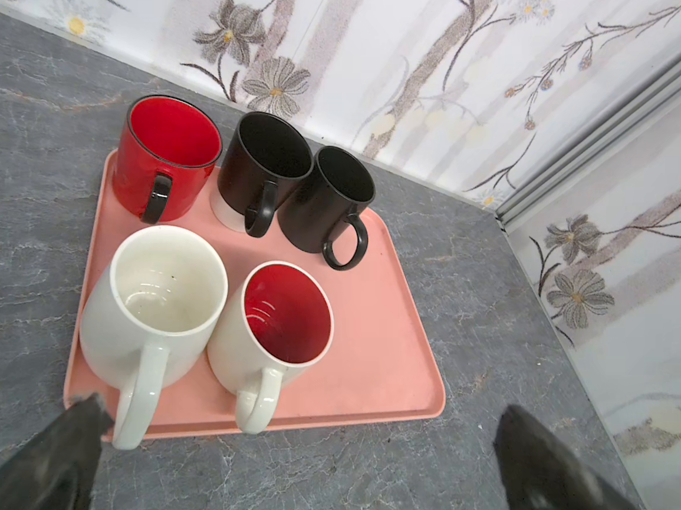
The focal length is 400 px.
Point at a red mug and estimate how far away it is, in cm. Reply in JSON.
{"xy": [157, 189], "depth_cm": 32.4}
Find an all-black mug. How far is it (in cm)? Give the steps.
Position in the image: (326, 204)
Opposite edges: (308, 251), (365, 167)
Size in the image = sqrt((365 - 308)^2 + (251 - 167)^2) = 102 px
Actual size ≈ 11.6 cm
Depth = focal length * actual size / size in the image = 400 * 11.6 / 102 = 45.5 cm
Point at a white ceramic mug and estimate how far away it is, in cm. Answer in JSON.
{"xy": [157, 297], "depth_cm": 34.7}
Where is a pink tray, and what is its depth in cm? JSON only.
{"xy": [374, 381], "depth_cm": 41.6}
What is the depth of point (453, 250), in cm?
66.8
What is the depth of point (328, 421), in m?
0.362
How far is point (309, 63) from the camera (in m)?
0.613
